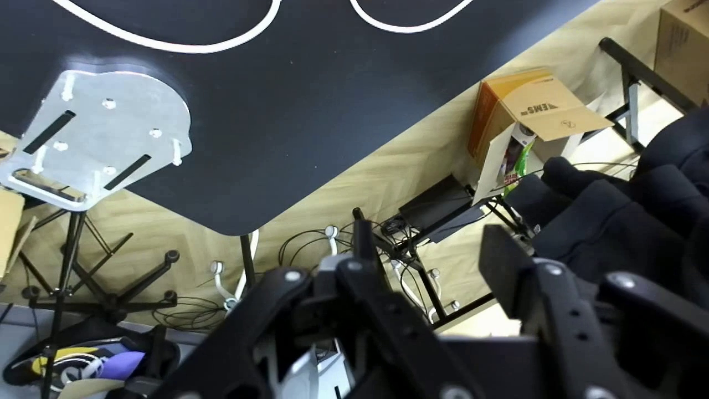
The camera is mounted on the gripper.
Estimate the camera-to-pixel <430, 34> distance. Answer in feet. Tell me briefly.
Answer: Maybe 2.0 feet.
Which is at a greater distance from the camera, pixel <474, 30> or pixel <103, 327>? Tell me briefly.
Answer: I think pixel <103, 327>.
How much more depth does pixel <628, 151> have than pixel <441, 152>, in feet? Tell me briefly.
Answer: Something like 1.7 feet.
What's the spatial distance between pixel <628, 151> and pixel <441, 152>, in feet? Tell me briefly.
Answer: The distance is about 4.5 feet.
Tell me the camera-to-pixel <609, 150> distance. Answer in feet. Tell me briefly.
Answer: That's 8.0 feet.
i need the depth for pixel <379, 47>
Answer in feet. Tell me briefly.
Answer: It's 2.0 feet away.
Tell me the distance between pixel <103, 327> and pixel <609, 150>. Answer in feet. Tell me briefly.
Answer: roughly 9.1 feet
